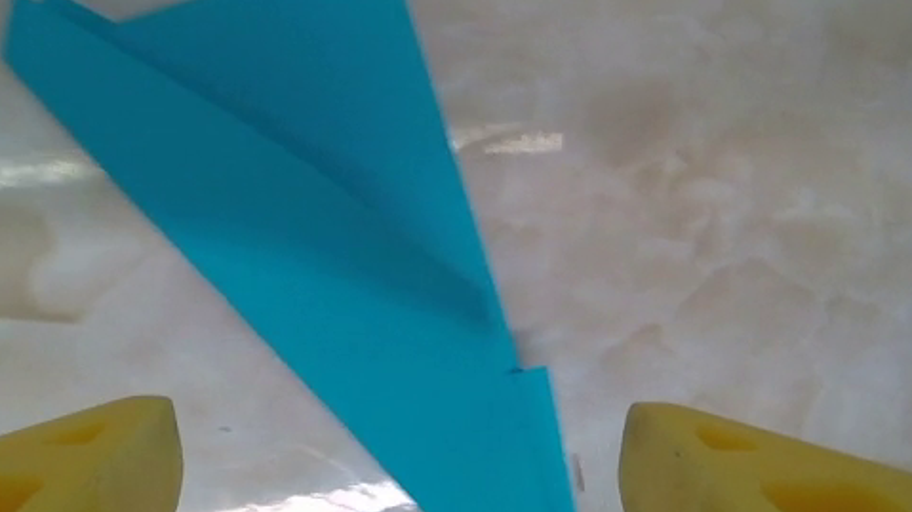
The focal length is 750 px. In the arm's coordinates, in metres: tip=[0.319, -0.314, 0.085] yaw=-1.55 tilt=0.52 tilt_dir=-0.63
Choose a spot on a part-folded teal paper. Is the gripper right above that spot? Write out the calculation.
Part-folded teal paper: pixel (263, 113)
Where the gripper would land: (294, 306)
Offset right in the image ≈ -0.007 m
Offset up in the image ≈ 0.041 m
Image right, in the arm's axes = (cos(yaw), sin(yaw)) = (cos(-1.55), sin(-1.55)) = (0.021, -1.000)
Image up, in the arm's axes = (-sin(yaw), cos(yaw)) = (1.000, 0.021)
Move = offset right × image right + offset up × image up = -0.007 × (0.021, -1.000) + 0.041 × (1.000, 0.021) = (0.041, 0.008) m
Goal = tip + move = (0.319, -0.314) + (0.041, 0.008) = (0.360, -0.306) m
Distance to move = √(0.041² + 0.008²) = 0.042 m
Lined up (within 0.02 m)? 0.042 ≥ 0.02, so no
